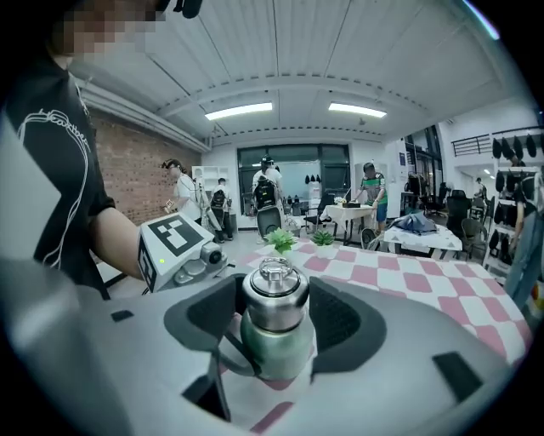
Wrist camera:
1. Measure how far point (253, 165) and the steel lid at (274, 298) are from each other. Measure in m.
The distance is about 4.2 meters.
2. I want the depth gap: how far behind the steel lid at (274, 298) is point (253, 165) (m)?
Point (253, 165) is 3.8 meters farther back.
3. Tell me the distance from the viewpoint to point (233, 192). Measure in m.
It's about 3.8 meters away.
